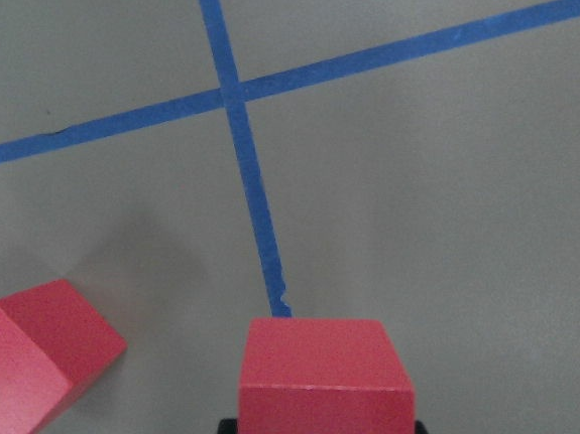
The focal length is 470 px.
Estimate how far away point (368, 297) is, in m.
0.22
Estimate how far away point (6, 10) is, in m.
0.24
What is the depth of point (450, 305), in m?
0.22
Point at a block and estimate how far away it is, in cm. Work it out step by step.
Pixel: (316, 376)
Opposite edges: (240, 376), (408, 376)
Size in pixels = 408 − 240 = 168 px
True size ≈ 4.7 cm
Depth = focal length × true size / size in pixels = 470 × 4.7 / 168 = 13.1 cm
